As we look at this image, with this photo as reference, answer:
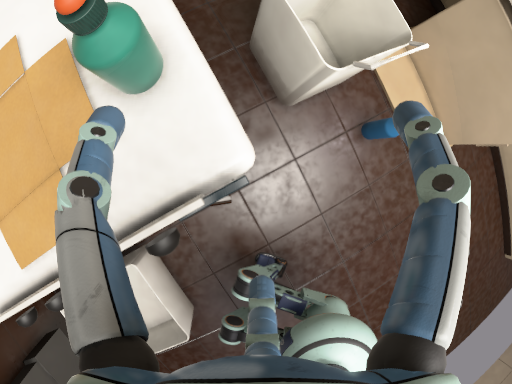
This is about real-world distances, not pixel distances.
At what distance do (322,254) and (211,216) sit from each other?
589 mm

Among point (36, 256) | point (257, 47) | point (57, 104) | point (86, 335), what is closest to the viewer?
point (86, 335)

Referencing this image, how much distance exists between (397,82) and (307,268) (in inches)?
43.53

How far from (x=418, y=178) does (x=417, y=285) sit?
0.119 feet

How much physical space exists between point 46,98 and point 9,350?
109.0 cm

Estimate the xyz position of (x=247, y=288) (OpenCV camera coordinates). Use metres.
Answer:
(-0.029, 0.329, 0.866)

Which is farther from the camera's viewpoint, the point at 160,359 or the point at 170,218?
the point at 160,359

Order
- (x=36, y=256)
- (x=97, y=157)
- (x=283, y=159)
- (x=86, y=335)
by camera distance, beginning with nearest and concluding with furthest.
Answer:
(x=86, y=335) → (x=97, y=157) → (x=36, y=256) → (x=283, y=159)

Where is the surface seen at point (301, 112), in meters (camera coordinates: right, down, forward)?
(0.213, -0.373, 1.196)

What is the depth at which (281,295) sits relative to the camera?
0.865 metres

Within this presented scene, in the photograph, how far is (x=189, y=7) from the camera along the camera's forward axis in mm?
1057

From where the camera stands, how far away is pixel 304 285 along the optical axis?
1.312 metres

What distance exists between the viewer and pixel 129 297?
0.055m

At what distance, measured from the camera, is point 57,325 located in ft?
3.147

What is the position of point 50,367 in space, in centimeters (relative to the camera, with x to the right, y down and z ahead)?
(-82.3, 70.3, 66.9)

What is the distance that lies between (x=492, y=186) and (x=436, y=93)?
3.174 ft

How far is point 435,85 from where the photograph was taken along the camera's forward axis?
114.3 cm

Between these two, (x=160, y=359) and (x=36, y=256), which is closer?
(x=36, y=256)

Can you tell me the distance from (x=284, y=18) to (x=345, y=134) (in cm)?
70.9

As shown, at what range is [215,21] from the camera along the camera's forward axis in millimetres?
1086

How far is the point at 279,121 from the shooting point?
46.79 inches

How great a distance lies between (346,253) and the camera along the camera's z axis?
4.330 ft

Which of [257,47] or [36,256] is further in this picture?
[257,47]
